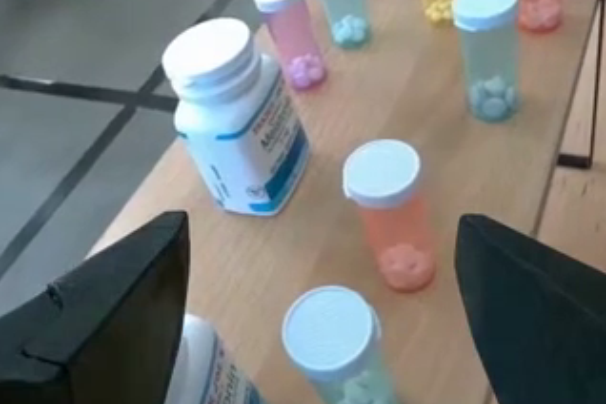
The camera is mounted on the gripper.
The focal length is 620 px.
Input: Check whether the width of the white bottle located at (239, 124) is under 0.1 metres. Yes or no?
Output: yes
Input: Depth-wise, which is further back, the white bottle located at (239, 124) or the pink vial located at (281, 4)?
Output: pink vial
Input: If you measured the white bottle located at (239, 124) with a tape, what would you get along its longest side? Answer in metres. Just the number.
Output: 0.092
